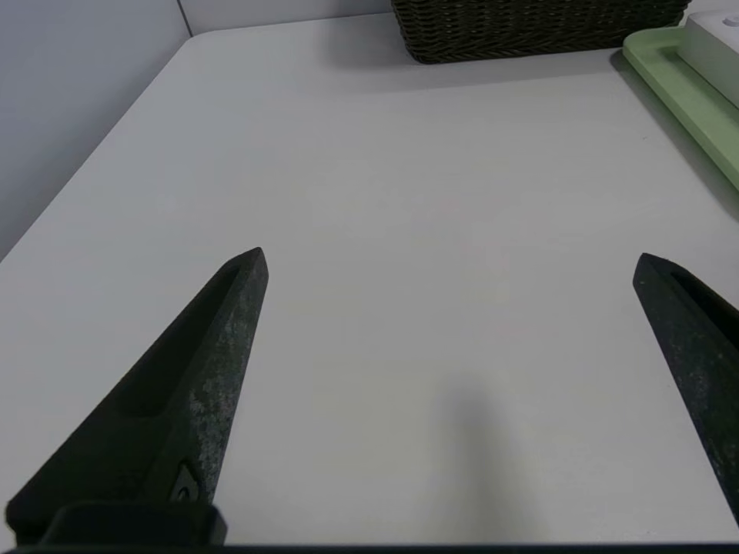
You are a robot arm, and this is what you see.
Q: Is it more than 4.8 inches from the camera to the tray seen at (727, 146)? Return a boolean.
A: true
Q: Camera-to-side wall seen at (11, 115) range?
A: 14.4 inches
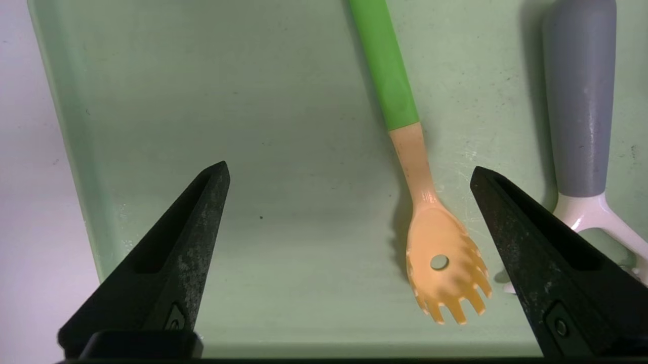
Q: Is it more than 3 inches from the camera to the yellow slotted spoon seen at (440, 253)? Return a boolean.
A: true
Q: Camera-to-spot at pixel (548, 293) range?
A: 3.1 inches
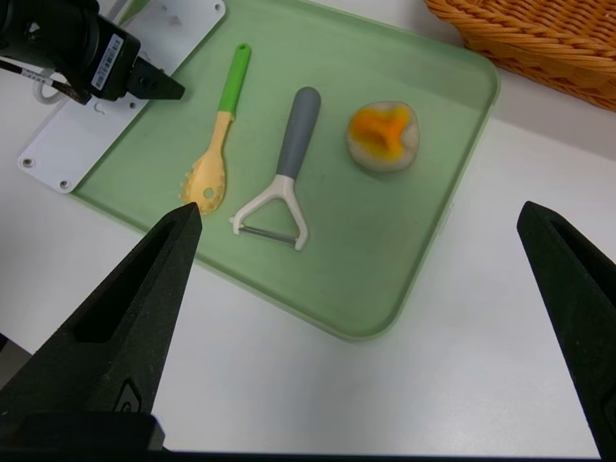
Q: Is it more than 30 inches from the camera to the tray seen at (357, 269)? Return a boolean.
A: false
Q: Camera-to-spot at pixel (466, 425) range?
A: 11.7 inches
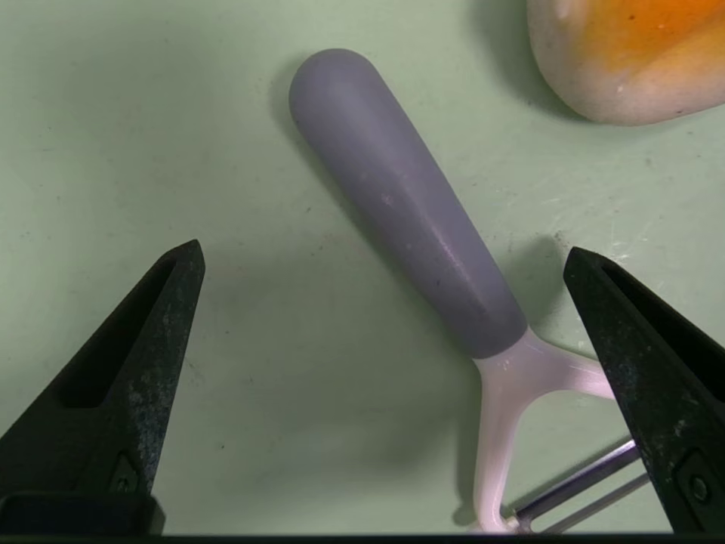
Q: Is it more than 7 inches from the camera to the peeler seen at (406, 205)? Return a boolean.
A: false
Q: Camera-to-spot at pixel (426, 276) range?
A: 4.7 inches
